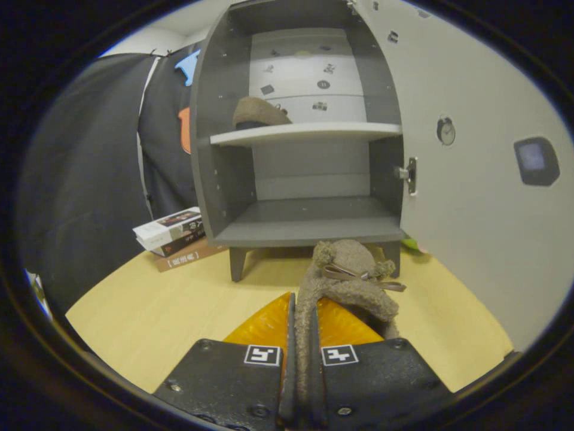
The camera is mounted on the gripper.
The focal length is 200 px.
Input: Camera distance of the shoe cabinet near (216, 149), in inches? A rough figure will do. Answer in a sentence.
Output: The depth of the shoe cabinet near (216, 149) is 14 inches.
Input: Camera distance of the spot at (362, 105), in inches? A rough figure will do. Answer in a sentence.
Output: The depth of the spot at (362, 105) is 18 inches.
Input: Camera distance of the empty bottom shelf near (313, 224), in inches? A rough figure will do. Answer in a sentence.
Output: The depth of the empty bottom shelf near (313, 224) is 15 inches.
